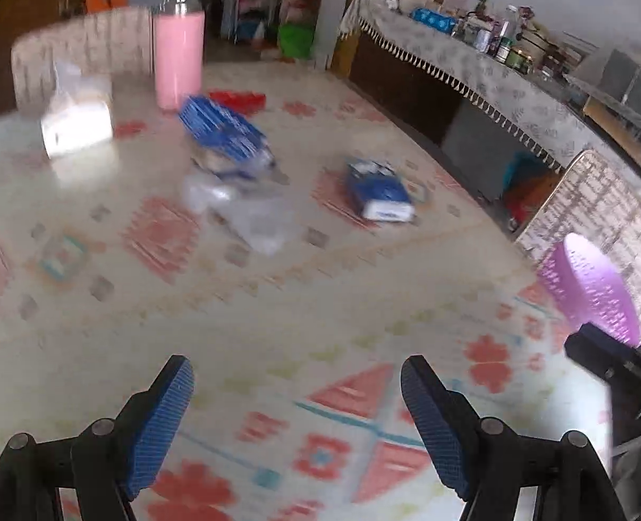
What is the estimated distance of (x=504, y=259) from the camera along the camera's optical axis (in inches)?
13.12

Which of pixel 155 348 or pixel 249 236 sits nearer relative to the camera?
pixel 155 348

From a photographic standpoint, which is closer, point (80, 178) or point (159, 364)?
point (159, 364)

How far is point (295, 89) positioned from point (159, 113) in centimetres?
23.7

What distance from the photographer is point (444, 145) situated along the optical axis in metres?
1.812

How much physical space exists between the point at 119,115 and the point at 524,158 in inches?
57.82

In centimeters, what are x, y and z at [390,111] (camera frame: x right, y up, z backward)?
(35.9, 74.7, -148.1)

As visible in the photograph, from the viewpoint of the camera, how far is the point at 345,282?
0.860 feet

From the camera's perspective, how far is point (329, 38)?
2413mm

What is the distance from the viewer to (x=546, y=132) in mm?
799

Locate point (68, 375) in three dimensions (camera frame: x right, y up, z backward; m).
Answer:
(-0.170, -0.077, -0.161)

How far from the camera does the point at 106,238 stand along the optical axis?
0.238 metres

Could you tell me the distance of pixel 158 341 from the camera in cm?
19.6

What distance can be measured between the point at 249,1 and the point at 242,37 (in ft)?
1.562

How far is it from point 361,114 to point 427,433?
500mm

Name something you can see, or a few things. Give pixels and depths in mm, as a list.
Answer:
- crumpled blue wrapper (223, 127): 326 mm
- flowery patterned cloth (247, 301): 232 mm

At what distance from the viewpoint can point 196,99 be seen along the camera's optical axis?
0.336 metres

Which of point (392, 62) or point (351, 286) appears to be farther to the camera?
point (392, 62)
